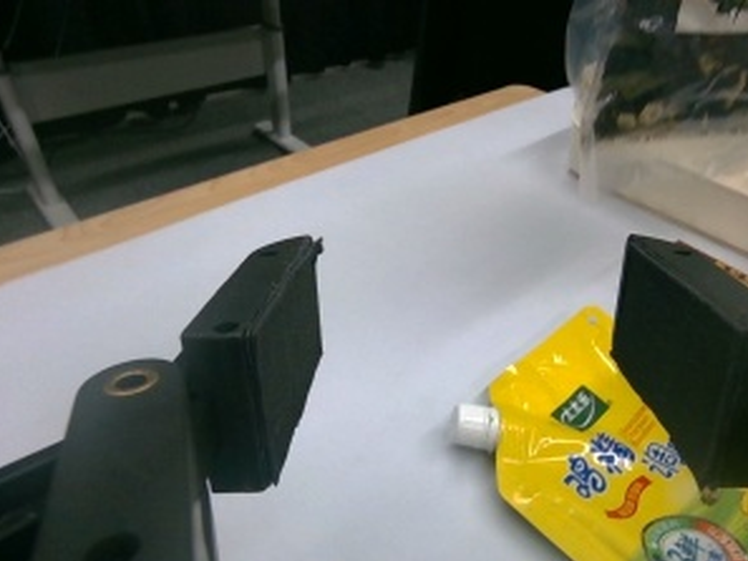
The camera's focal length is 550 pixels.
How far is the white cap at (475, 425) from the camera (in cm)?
26.9
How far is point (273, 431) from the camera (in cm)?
7.9
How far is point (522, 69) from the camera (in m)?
1.481
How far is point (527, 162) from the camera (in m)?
0.537
